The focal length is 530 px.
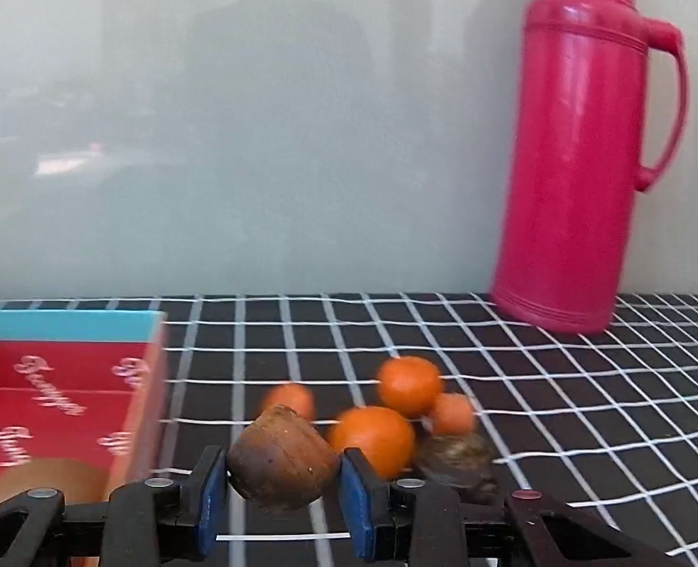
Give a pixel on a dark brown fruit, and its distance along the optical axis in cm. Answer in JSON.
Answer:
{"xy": [455, 458], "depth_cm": 25.0}

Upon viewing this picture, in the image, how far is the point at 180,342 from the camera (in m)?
0.394

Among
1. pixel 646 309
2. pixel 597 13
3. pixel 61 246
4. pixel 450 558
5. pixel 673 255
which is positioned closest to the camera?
pixel 450 558

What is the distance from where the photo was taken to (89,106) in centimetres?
44.3

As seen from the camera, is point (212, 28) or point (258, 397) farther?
point (212, 28)

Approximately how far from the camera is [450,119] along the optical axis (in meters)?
0.515

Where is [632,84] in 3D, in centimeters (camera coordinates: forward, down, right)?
(41.1, -18.4, 26.1)

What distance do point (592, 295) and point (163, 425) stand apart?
39.1cm

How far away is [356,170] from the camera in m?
0.515

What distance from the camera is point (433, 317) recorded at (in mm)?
481

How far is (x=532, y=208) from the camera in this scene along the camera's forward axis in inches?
18.58

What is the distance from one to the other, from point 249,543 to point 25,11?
50.2 cm

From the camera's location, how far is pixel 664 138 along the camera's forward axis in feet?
1.850

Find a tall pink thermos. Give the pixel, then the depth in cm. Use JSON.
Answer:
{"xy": [578, 133], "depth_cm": 42.9}

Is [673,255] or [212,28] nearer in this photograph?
[212,28]

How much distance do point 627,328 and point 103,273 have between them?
540mm

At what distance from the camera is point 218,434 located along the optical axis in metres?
0.293

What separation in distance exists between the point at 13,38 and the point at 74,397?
365mm

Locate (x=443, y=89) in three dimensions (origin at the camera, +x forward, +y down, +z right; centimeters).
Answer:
(50.4, -19.4, 9.7)

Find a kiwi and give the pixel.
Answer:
(49, 481)

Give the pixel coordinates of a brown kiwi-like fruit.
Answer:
(280, 458)
